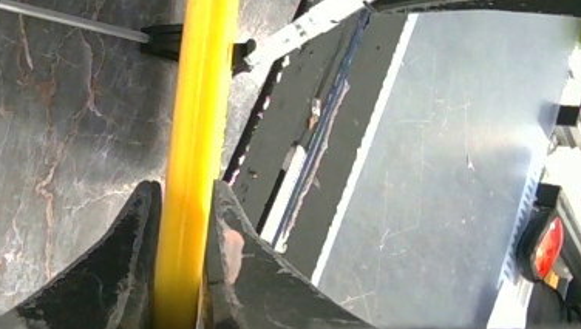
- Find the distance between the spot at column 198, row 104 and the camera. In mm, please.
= 91
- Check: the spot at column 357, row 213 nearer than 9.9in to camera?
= Nope
